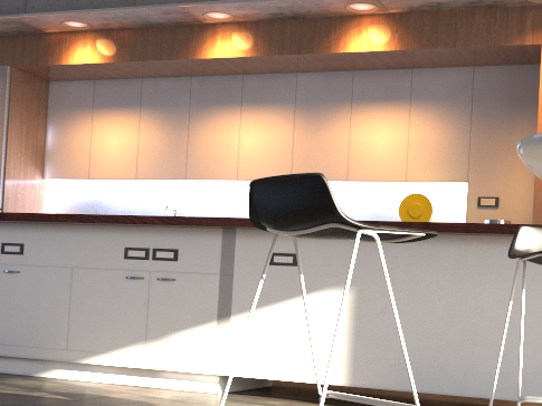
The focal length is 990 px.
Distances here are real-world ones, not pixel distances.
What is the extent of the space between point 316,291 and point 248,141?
337 centimetres

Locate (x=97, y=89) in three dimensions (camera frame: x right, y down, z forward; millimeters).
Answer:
(-1553, -1007, 9000)

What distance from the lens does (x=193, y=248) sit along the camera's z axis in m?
5.49

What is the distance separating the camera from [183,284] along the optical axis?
216 inches

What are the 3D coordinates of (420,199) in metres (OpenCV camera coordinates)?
(1.14, -0.03, 7.53)

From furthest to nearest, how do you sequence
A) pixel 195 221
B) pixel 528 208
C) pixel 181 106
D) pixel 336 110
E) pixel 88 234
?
pixel 181 106 > pixel 336 110 > pixel 528 208 > pixel 88 234 > pixel 195 221

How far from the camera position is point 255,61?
26.3ft

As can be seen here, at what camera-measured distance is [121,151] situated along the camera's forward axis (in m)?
8.83

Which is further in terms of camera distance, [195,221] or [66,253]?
[66,253]

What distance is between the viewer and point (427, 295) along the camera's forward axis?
4.96 meters

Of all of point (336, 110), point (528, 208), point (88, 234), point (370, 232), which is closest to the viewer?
point (370, 232)

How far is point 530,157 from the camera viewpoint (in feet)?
7.99

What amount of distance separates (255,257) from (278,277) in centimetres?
18

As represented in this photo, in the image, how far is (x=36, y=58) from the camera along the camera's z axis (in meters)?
8.62

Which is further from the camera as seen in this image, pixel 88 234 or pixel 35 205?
pixel 35 205

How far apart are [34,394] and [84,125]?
453 centimetres

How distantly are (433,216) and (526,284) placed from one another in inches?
109

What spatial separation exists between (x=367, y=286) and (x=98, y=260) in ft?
5.30

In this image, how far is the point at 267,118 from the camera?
834cm

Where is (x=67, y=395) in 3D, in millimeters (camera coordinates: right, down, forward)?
(-1008, 954, 4848)

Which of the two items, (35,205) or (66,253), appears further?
(35,205)

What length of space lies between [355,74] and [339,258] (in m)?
3.22

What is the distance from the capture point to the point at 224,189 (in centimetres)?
868
